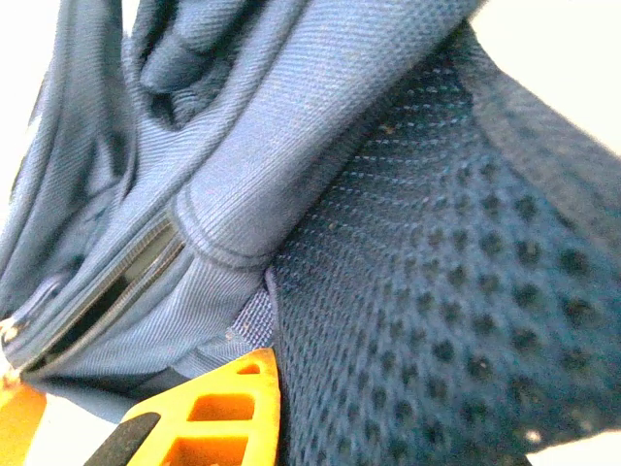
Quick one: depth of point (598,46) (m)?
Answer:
0.093
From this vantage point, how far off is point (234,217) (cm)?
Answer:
11.9
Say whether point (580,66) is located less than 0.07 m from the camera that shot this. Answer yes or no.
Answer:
no
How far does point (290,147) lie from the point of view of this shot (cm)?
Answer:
10.6
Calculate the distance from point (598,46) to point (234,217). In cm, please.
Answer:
10.6
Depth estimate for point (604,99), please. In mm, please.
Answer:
93
